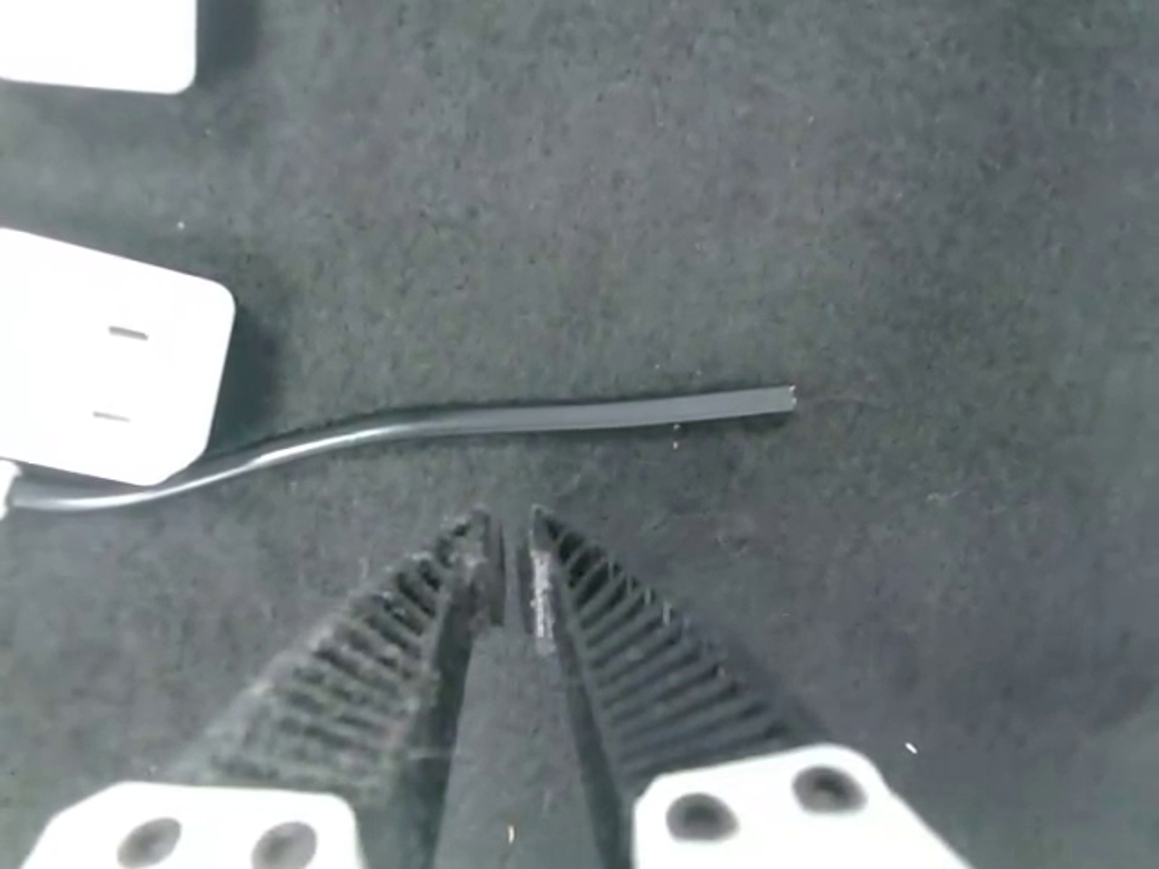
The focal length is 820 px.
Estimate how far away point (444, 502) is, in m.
0.139
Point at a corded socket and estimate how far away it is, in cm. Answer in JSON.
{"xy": [75, 44], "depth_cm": 11.7}
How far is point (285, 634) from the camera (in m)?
0.138
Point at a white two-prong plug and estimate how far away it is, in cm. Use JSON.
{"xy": [114, 344], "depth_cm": 11.3}
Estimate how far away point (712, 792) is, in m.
0.076
